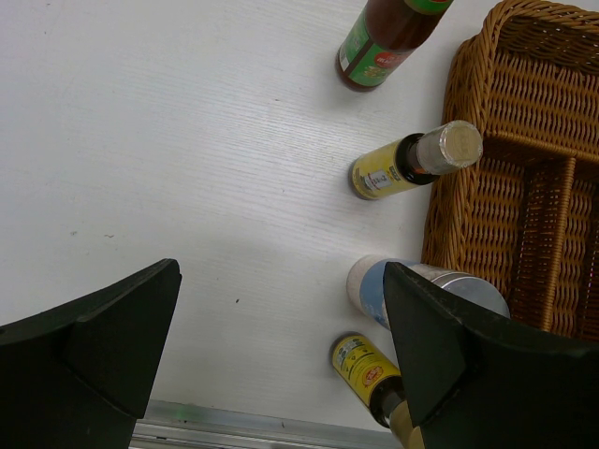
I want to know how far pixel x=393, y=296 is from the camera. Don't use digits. one hundred thirty-four millimetres
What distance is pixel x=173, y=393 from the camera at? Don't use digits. three hundred thirty-three millimetres
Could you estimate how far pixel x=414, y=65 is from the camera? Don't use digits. three hundred sixty-seven millimetres
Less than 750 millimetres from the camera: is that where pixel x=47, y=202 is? yes
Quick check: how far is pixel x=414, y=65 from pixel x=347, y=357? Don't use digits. two hundred eighty-nine millimetres
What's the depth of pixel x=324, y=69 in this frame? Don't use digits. three hundred fifty-three millimetres
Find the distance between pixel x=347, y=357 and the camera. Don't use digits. three hundred twelve millimetres
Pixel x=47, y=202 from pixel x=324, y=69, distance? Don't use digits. two hundred seventy-nine millimetres
